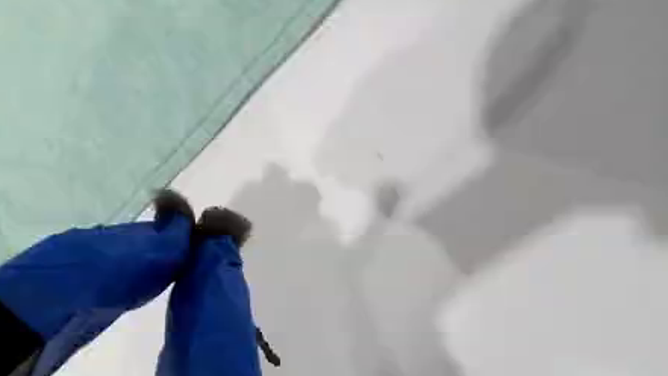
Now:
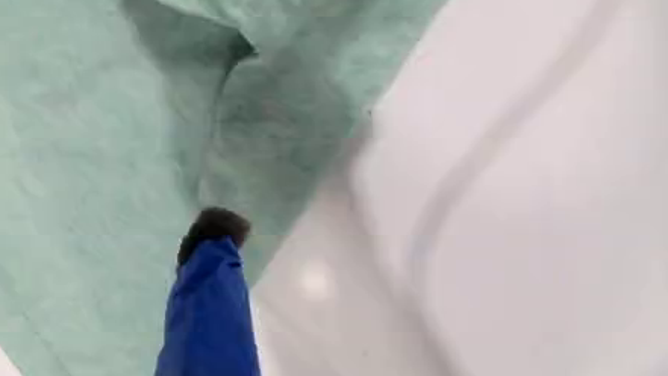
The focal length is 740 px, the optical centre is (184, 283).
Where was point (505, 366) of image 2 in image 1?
[598, 231]
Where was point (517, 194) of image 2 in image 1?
out of view
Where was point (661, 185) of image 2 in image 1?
out of view
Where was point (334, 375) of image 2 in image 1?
[294, 249]
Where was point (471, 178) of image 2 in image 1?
out of view
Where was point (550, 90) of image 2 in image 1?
out of view
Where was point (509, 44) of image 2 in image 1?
out of view
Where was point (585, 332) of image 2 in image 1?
out of view
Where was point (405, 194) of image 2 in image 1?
out of view
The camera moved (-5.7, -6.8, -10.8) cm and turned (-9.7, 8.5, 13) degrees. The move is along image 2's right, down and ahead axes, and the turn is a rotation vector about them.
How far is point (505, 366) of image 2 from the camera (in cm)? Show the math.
In image 1: (598, 231)
Lens distortion: small
Without the rotation = (598, 231) rotated by (9.7, -8.5, -13) degrees = (441, 33)
Shift in y = 33 − 366 = -333 px
Pixels from centre = 33 − 283 = -250 px
Depth = (focal length × move down − pixels from centre × move ahead) ÷ shift = (740 × (-6.8) − (-250) × (-10.8)) ÷ (-333) = (-5032 − 2700) ÷ (-333) = -7732 ÷ (-333) = 23.2 cm
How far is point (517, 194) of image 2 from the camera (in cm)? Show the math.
In image 1: out of view, so can't triangulate
Depth by eye ≈ 21.3 cm
